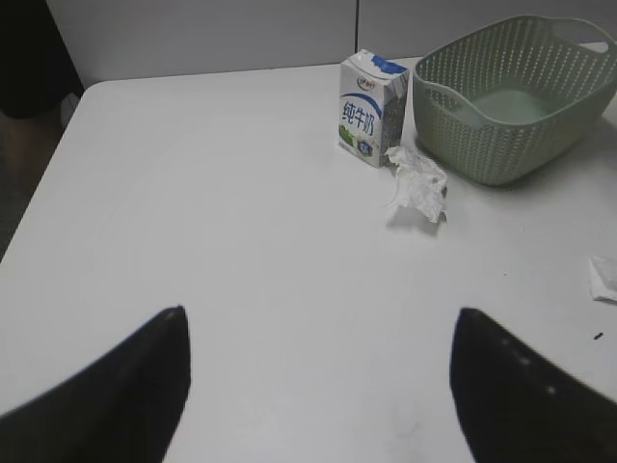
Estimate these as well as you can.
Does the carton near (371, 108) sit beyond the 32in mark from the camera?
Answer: no
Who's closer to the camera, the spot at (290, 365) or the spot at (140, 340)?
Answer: spot at (140, 340)
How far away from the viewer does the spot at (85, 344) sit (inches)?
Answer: 15.6
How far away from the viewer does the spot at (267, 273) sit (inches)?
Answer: 17.4
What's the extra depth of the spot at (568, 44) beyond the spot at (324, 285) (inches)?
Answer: 4.6
